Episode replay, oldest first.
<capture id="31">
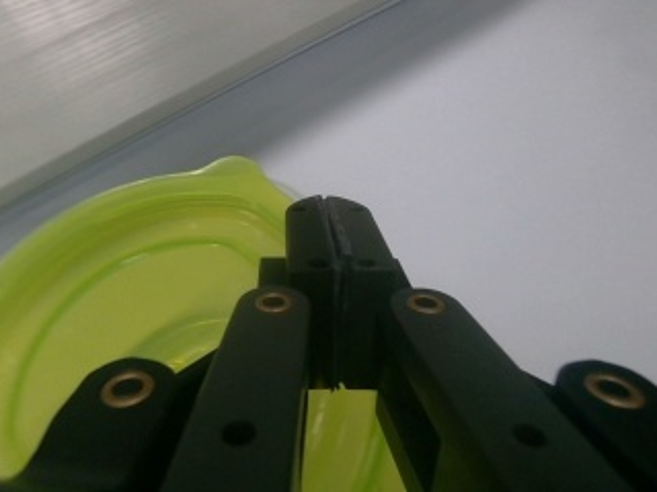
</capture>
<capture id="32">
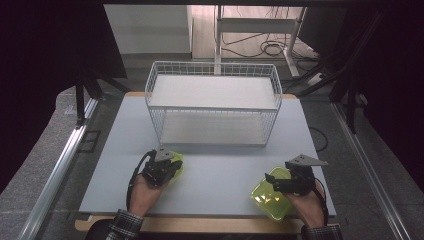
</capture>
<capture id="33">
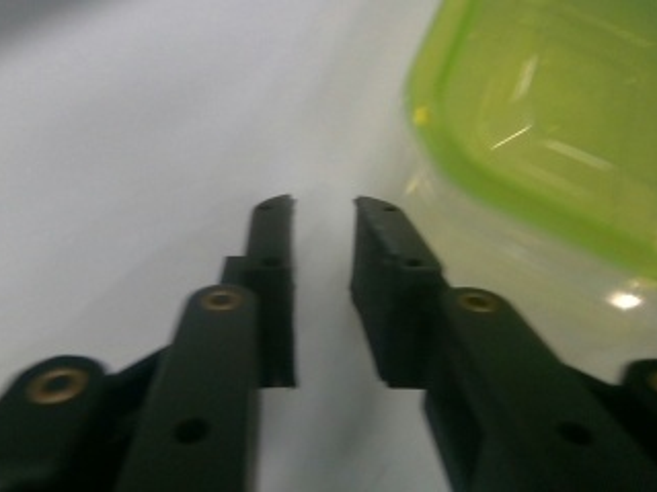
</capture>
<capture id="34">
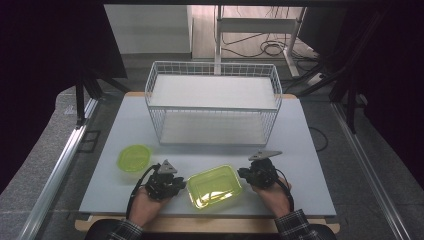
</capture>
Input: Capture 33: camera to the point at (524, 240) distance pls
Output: Roughly 135 millimetres.
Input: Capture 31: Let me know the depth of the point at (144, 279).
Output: Roughly 161 millimetres.
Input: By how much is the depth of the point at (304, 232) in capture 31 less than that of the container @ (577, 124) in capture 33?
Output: 66 millimetres.
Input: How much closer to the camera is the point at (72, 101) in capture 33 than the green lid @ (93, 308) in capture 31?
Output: 25 millimetres.
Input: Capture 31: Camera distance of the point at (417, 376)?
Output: Roughly 68 millimetres.
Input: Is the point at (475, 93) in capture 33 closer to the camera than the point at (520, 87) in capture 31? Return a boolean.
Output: True
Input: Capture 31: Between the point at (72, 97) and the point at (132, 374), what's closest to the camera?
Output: The point at (132, 374).
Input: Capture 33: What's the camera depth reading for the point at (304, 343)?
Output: Roughly 116 millimetres.
